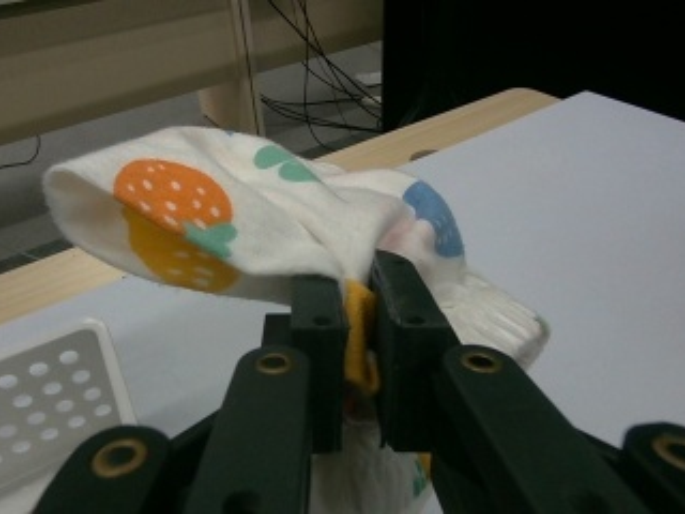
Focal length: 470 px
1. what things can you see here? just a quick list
printed cloth, gripper, table, perforated tray, cables
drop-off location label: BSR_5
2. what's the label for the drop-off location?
BSR_5
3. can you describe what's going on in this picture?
a dark gripper is holding a white cloth with colourful fruit prints above a table with a pale covering. part of a light plastic tray with round holes shows at the left. behind the table there are some loose black cables near the floor.
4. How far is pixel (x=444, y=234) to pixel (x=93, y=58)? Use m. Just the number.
1.643
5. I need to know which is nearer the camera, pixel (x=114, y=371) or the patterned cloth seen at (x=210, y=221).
patterned cloth seen at (x=210, y=221)
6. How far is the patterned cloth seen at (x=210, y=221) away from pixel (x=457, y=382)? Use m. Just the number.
0.058
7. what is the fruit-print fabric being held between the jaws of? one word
gripper
